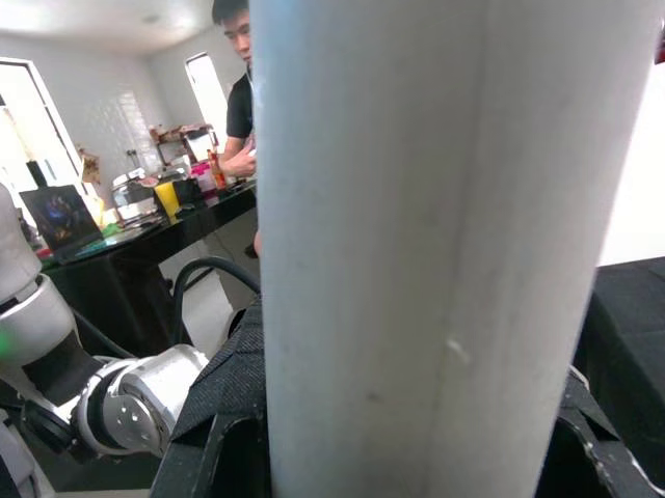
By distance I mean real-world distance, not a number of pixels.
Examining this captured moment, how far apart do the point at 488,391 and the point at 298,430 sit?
0.086ft

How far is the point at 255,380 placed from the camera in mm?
67

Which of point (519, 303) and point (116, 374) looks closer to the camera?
point (519, 303)

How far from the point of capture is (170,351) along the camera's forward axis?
0.32m

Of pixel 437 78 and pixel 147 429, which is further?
pixel 147 429

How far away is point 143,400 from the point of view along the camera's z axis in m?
0.28

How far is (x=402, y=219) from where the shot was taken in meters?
0.05

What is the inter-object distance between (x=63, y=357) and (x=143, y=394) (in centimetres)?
7.2

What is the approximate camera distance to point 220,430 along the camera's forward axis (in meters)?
0.06

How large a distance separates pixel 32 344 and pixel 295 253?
1.006 feet

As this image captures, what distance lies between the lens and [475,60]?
0.136 feet

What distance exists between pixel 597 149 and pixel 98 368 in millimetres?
357

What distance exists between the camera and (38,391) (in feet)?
0.96

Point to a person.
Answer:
(236,94)

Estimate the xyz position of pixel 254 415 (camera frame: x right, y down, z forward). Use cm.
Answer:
(-1.1, 2.5, 6.2)

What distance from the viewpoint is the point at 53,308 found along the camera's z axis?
29.1 cm

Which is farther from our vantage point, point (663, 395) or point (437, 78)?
point (663, 395)

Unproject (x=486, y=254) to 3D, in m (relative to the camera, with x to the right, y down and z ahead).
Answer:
(0.018, 0.001, 0.047)
